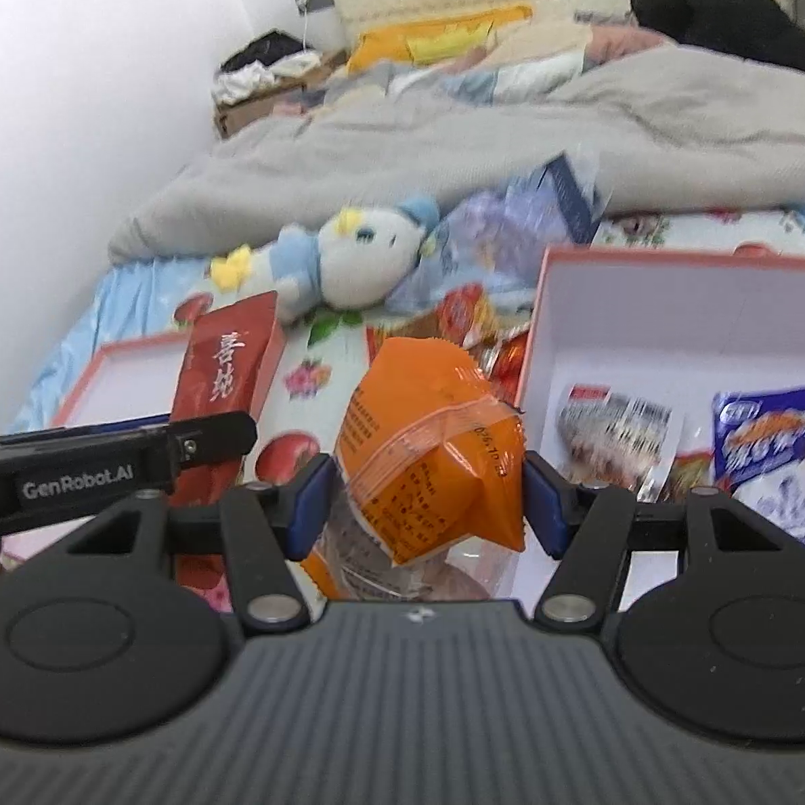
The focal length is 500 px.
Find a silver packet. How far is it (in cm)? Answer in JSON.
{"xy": [619, 440], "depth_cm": 35.7}
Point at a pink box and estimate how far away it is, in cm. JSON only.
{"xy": [754, 277], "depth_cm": 36.4}
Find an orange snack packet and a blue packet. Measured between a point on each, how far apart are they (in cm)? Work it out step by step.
Orange snack packet: at (429, 440), depth ≈ 11.7 cm
Blue packet: at (781, 453), depth ≈ 29.2 cm
Difference across the image ≈ 26.7 cm
Depth difference = 29.2 - 11.7 = 17.5 cm
Distance = √(difference across the image² + depth difference²) = √(26.7² + 17.5²) = 31.9 cm
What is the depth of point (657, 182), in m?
0.580
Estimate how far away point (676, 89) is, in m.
0.692
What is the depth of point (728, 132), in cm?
63.0
